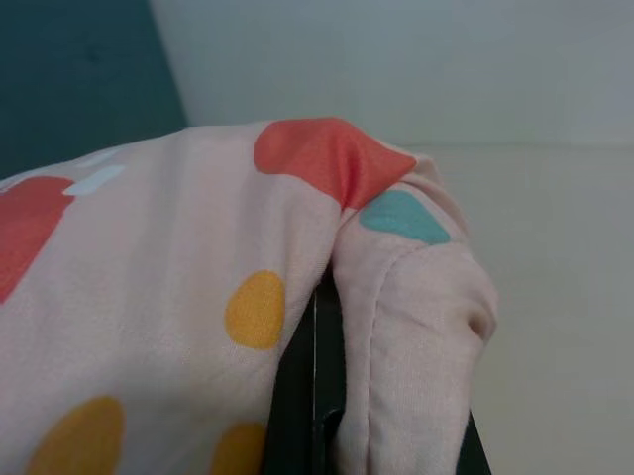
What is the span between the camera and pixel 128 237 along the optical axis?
3.51 inches

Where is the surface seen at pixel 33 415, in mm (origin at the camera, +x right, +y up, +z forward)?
(-46, -30, 65)

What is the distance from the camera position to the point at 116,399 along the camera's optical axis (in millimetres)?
66

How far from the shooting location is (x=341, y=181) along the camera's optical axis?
3.98 inches

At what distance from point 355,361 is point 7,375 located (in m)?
0.06

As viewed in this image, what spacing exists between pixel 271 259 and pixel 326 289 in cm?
1.3

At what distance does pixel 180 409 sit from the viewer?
6.5cm

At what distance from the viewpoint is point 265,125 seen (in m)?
0.12

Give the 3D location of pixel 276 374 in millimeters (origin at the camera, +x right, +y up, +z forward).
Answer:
(-7, -25, 69)

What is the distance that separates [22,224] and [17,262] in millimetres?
13

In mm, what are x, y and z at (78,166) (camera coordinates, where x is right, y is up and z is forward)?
(-72, 19, 120)

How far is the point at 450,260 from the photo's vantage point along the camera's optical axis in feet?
0.26

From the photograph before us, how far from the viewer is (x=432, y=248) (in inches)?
3.24

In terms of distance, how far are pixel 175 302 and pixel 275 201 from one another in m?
0.03

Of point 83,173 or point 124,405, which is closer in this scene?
point 124,405

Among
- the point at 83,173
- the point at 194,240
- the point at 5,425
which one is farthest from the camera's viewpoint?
the point at 83,173

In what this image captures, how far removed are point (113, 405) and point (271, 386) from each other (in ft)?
0.09

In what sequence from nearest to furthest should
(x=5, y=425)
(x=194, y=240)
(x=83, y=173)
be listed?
(x=5, y=425), (x=194, y=240), (x=83, y=173)

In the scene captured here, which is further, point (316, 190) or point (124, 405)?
point (316, 190)

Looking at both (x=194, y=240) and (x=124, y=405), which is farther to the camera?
(x=194, y=240)

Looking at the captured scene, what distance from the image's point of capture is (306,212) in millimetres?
91

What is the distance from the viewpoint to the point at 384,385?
6.3cm
